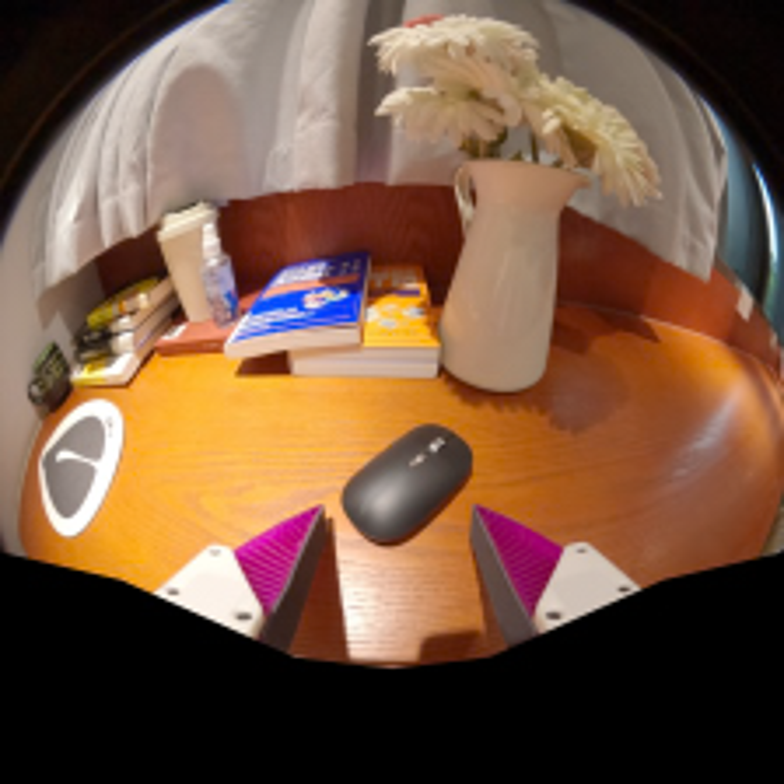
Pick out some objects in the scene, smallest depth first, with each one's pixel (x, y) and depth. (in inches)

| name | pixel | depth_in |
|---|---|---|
| black computer mouse | [418, 474] | 7.8 |
| white pitcher vase | [502, 295] | 9.5 |
| white paper cup | [180, 236] | 10.4 |
| yellow book | [400, 337] | 11.8 |
| clear spray bottle | [218, 278] | 11.9 |
| blue book | [316, 302] | 12.4 |
| brown book | [187, 337] | 13.2 |

